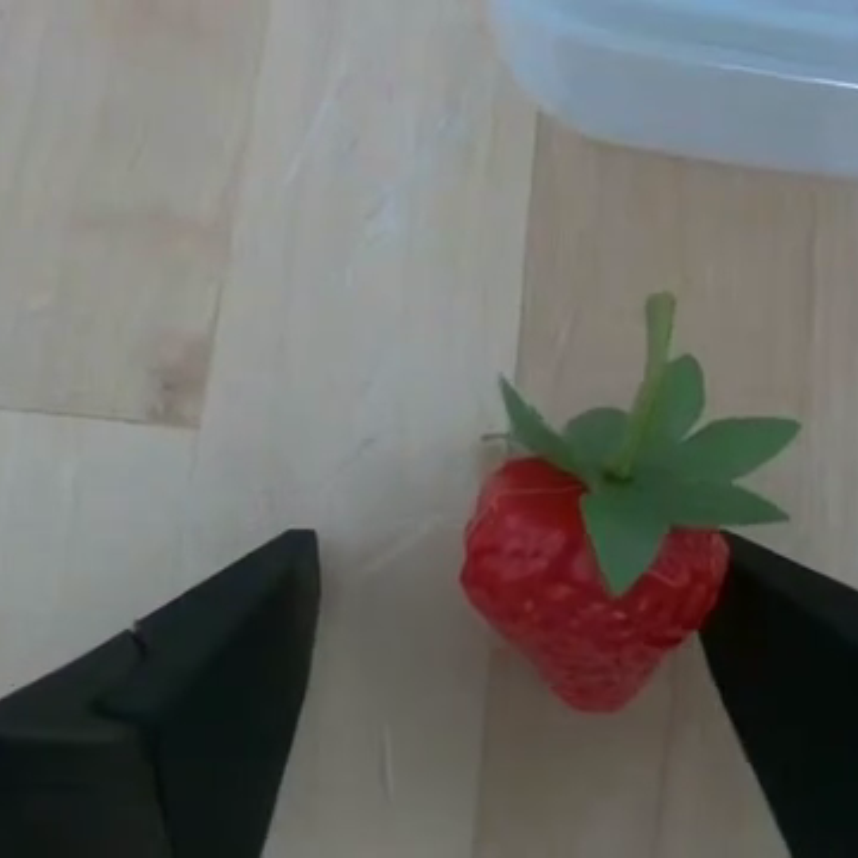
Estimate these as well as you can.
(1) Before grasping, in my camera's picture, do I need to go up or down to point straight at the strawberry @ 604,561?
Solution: up
